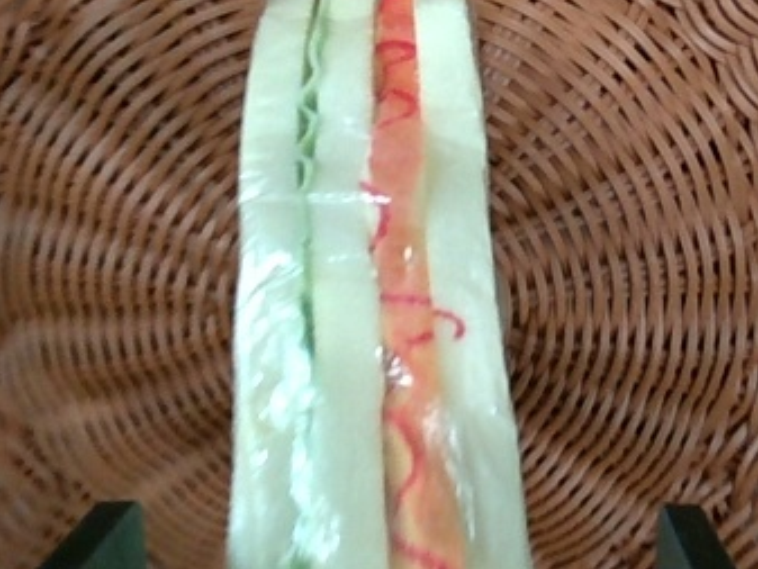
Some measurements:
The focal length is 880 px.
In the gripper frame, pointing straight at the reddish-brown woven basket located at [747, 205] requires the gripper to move up.
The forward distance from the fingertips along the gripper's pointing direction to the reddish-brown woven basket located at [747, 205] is 3.0 in.
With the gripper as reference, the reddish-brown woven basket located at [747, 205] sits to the right.
